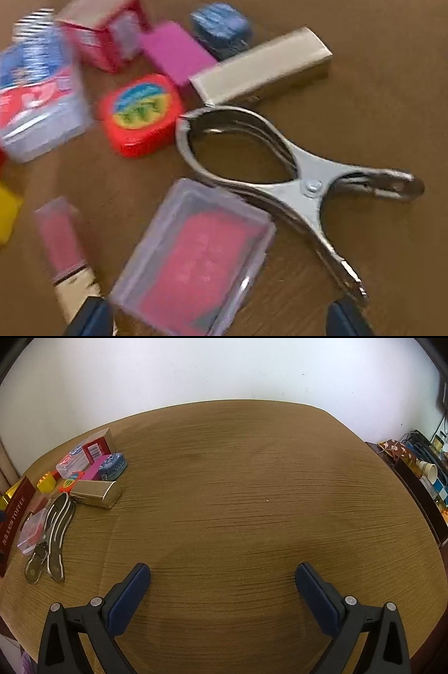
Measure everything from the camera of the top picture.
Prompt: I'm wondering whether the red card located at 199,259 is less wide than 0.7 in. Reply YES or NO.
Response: NO

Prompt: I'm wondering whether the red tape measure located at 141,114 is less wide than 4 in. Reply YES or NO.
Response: YES

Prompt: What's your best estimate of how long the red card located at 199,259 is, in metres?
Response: 0.061 m

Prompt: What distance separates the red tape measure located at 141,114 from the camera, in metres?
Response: 0.203 m

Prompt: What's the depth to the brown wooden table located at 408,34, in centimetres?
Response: 23.2 cm

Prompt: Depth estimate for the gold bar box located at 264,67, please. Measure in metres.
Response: 0.199 m

